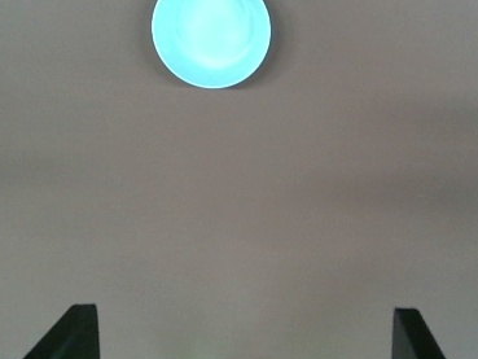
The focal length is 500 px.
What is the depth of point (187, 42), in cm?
55.4
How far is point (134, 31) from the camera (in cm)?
55.1
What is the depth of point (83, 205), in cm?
61.1
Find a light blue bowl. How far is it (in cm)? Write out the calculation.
Pixel: (211, 25)
Edges: (153, 28), (270, 28)
Size in the image = 270 − 153 = 117 px
Actual size ≈ 12.1 cm
Depth = focal length × actual size / size in the image = 500 × 12.1 / 117 = 51.7 cm
